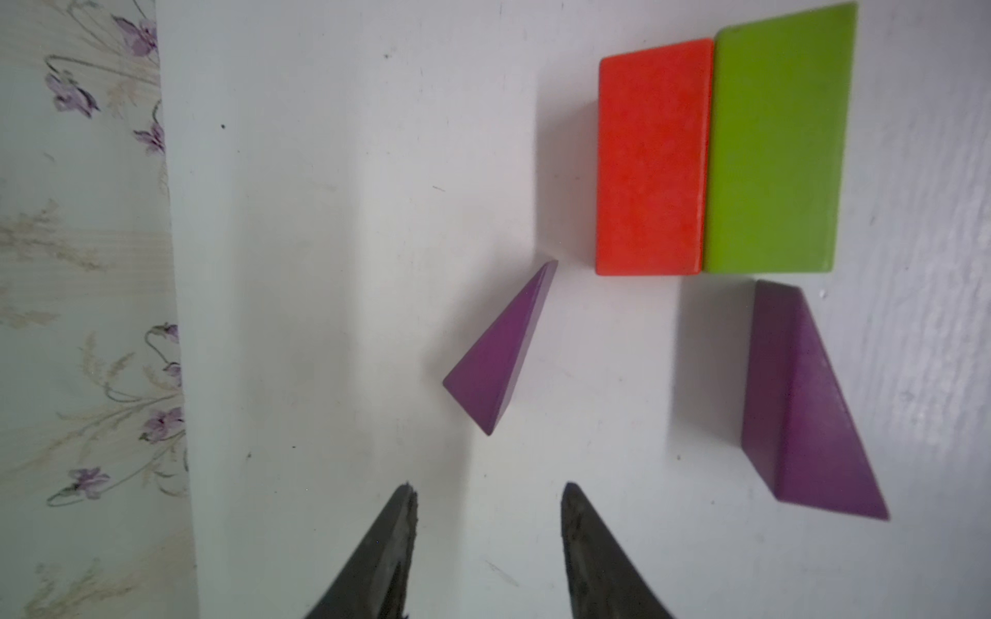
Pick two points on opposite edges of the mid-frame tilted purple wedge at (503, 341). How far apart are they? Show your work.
Actual size ≈ 6.1 cm
Edges: (465, 410), (550, 260)
Size in the image = sqrt((550 - 465)^2 + (410 - 260)^2) = 172 px
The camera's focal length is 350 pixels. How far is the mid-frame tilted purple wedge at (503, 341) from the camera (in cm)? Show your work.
Depth = focal length * actual size / size in the image = 350 * 6.1 / 172 = 12.4 cm
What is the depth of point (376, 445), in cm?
18.2
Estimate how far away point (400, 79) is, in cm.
15.2
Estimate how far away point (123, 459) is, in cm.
22.8
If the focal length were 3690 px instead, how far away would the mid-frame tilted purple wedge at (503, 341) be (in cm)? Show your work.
Depth = focal length * actual size / size in the image = 3690 * 6.1 / 172 = 130.9 cm
